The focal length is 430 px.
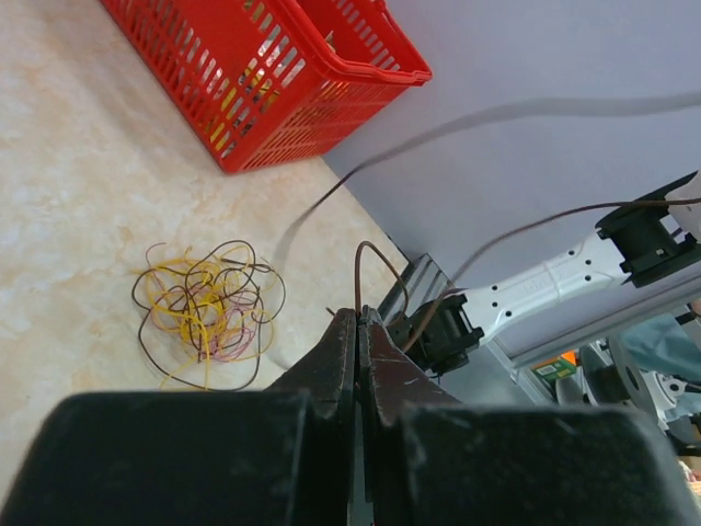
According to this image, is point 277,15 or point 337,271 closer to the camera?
point 277,15

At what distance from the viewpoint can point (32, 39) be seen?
0.492m

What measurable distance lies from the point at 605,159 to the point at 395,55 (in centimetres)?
36.7

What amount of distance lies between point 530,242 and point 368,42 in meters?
0.443

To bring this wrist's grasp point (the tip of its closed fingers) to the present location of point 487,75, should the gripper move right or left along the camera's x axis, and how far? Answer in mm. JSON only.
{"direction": "right", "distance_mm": 207}

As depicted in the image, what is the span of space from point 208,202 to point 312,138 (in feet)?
0.637

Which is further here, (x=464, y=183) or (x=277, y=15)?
(x=464, y=183)

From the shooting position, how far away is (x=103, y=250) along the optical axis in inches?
16.61

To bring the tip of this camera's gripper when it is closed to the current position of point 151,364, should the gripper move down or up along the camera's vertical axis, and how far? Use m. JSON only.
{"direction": "down", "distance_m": 0.075}

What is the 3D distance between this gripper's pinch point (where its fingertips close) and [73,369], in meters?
0.319

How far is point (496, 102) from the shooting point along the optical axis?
0.680m

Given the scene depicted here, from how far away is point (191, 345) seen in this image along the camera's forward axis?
435 mm

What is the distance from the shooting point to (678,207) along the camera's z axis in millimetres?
462

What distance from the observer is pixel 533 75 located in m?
0.644

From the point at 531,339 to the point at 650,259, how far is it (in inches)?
15.35

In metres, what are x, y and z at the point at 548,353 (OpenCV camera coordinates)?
(0.370, 0.173, 0.821)

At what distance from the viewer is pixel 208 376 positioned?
16.96 inches

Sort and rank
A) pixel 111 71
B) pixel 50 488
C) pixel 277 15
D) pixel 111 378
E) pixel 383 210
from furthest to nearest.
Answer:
pixel 383 210 → pixel 111 71 → pixel 277 15 → pixel 111 378 → pixel 50 488

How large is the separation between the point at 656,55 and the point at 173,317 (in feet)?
2.294

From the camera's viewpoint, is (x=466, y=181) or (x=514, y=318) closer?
(x=514, y=318)

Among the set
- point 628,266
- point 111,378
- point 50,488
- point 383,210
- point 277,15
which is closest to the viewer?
point 50,488

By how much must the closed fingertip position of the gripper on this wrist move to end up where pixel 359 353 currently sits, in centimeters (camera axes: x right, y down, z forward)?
(0.0, 0.2, -4.6)

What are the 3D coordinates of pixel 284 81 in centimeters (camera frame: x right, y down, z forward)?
(-8.2, -20.9, 48.9)

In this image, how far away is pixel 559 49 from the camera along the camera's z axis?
24.31 inches

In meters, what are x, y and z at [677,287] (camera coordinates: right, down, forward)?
(0.532, 0.040, 0.700)

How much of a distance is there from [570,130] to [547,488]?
736 millimetres

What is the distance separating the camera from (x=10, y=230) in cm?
37.3
